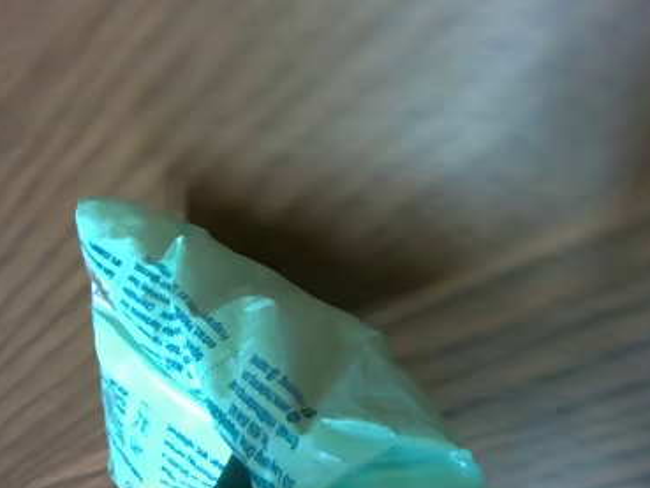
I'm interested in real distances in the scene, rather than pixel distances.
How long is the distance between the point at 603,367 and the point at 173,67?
5.29 inches

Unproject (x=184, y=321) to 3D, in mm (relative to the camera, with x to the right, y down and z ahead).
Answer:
(-24, 13, 98)

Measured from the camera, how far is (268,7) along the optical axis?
14.3cm

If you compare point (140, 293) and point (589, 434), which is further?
point (589, 434)

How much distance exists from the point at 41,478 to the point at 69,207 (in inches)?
4.88

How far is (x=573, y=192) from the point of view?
126 mm

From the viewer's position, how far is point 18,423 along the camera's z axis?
0.753ft

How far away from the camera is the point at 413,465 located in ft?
0.24

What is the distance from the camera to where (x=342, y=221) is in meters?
0.15

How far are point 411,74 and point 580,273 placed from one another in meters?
0.06

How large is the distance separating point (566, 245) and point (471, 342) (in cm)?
3.4

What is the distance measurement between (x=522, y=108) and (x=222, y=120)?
3.05 inches

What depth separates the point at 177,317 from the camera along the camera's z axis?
0.10 meters

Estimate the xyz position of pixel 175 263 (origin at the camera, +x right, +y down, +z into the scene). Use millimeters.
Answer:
(-28, 4, 106)

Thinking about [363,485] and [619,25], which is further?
[619,25]

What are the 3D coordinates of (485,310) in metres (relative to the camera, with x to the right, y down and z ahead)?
(0.040, 0.017, 0.141)

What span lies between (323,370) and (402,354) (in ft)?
0.25

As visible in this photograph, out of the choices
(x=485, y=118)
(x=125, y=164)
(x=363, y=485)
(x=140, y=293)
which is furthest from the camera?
(x=125, y=164)

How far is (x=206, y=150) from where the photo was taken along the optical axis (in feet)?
0.53

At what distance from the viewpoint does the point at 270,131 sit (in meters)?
0.15

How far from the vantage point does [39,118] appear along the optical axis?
0.597 ft

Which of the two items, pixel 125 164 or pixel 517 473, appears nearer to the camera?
pixel 517 473

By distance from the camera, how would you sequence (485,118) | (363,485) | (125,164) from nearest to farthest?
(363,485)
(485,118)
(125,164)
